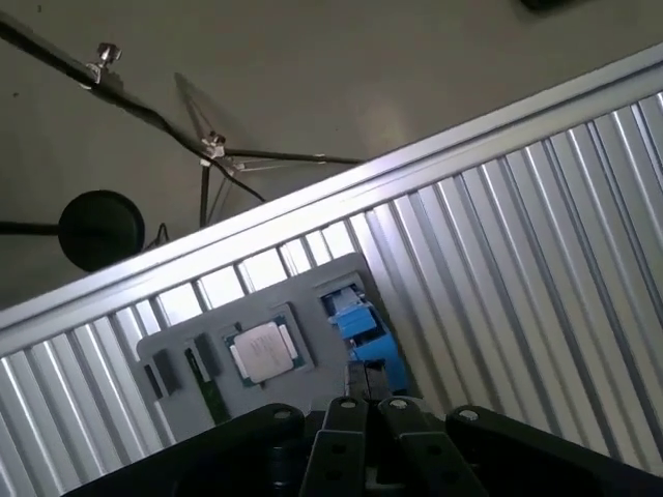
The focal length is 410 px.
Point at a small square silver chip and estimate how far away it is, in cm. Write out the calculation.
Position in the image: (262, 352)
Edges: (236, 365), (292, 339)
Apparent size = sqrt((292 - 236)**2 + (365 - 339)**2) = 62 px
Physical size ~ 5.0 cm
Distance = focal length * physical size / apparent size = 410 * 5.0 / 62 = 33.1 cm
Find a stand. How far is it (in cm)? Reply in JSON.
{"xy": [101, 226], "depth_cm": 116.5}
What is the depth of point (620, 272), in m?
0.34
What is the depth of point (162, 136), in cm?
116.9
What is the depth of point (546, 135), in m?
0.34
